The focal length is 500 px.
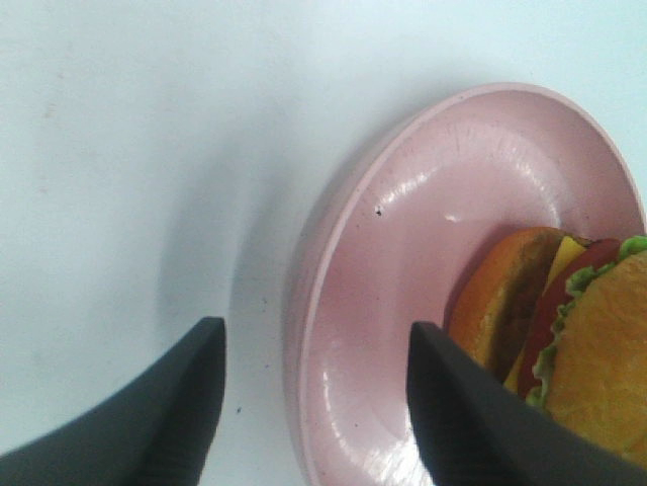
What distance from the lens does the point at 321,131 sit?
0.612ft

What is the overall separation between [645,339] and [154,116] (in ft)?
0.548

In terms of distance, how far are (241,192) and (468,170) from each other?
0.097m

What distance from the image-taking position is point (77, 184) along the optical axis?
5.80 inches

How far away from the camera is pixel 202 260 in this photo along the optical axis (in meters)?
0.168

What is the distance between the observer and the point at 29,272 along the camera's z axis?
144mm

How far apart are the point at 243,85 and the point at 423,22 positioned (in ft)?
0.278

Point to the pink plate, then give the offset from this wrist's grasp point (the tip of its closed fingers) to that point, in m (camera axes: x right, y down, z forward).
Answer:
(404,222), offset (0.032, -0.032, 0.077)

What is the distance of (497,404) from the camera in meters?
0.094

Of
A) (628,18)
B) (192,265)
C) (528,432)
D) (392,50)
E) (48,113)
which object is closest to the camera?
(528,432)

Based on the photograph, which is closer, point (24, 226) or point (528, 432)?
point (528, 432)

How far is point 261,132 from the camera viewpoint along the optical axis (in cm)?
17.4

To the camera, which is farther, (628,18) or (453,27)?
(628,18)

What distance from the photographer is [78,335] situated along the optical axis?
15.2 centimetres

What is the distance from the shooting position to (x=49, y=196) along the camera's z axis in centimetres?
14.4

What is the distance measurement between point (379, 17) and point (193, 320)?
0.132 metres

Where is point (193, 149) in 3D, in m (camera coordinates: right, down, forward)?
(-0.042, -0.024, 0.163)

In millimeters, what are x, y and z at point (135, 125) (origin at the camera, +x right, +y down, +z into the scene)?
(-57, -30, 154)
